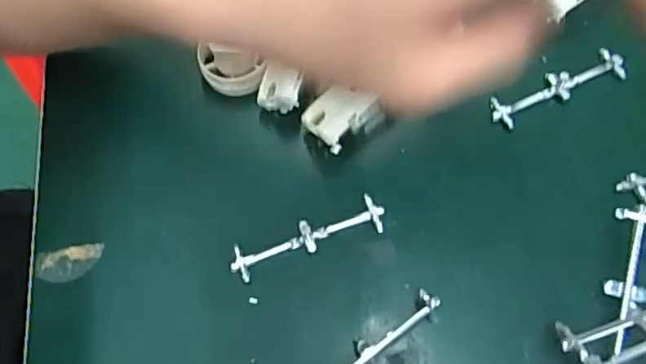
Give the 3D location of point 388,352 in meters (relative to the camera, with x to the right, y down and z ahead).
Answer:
(0.027, 0.071, 0.239)

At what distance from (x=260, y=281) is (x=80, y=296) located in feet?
0.27

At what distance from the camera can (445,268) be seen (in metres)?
0.25

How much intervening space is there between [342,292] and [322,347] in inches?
0.98

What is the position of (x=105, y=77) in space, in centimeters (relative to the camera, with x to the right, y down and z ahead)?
(-11.4, -5.5, 30.1)

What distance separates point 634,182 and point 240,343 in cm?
19.0

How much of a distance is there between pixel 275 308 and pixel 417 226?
7.4cm

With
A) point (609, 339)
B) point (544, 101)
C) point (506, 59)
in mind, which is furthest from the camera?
point (544, 101)

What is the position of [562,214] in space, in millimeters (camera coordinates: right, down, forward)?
(107, 14, 256)

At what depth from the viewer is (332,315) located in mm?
248

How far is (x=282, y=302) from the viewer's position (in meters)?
0.25

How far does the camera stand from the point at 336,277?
0.838 ft

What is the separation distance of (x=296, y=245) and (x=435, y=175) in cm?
7.4

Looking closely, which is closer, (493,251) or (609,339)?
(609,339)

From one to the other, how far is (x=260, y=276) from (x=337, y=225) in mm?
41

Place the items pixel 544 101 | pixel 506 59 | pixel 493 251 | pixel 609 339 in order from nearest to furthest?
pixel 506 59
pixel 609 339
pixel 493 251
pixel 544 101

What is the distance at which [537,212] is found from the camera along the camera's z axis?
259 mm

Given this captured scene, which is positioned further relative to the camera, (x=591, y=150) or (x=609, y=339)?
(x=591, y=150)

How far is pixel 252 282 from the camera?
0.26 m

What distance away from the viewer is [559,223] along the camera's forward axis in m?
0.25

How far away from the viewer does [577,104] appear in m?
0.28

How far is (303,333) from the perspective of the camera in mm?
246
